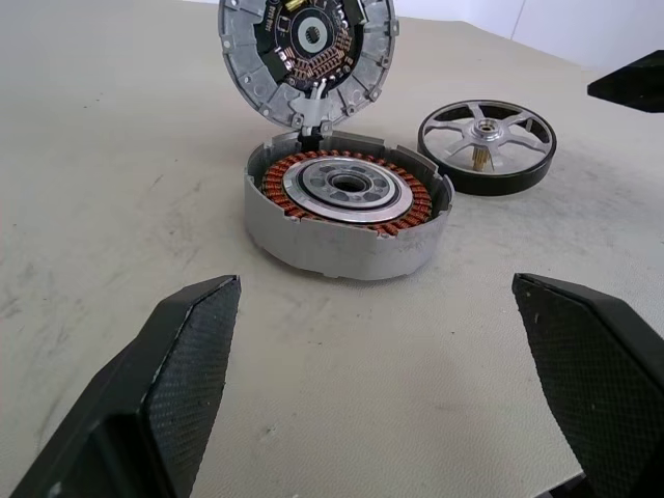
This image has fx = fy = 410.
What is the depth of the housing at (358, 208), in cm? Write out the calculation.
Physical size ≈ 8.6 cm
Opposite edges: (245, 180), (443, 230)
Size in pixels = sqrt((443 - 245)^2 + (230 - 180)^2) = 204 px
Distance from the camera = focal length * physical size / size in pixels = 410 * 8.6 / 204 = 17.3 cm
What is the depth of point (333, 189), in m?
0.18
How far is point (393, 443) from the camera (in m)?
0.12
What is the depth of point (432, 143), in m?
0.28
